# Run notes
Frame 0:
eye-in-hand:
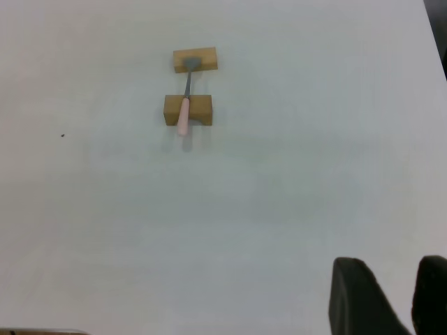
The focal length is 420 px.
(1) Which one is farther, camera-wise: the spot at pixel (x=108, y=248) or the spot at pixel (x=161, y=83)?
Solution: spot at pixel (x=161, y=83)
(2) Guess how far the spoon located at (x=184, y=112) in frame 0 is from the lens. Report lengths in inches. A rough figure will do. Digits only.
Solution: 21
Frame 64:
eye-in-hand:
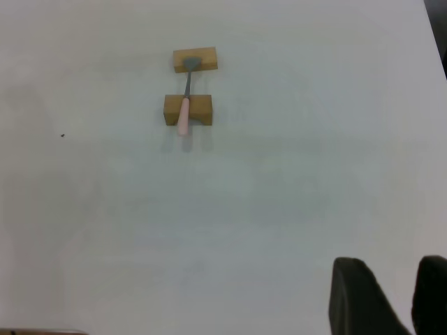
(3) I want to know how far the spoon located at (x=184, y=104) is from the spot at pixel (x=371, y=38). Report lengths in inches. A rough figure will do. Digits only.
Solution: 12
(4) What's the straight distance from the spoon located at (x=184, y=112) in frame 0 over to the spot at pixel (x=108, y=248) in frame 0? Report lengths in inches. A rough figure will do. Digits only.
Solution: 7
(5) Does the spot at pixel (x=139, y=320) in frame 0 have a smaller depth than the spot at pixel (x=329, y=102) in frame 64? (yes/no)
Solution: Yes
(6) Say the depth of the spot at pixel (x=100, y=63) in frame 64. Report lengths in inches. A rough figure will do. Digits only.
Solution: 24
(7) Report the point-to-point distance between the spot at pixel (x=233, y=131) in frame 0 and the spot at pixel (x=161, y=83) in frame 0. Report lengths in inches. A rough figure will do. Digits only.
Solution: 5
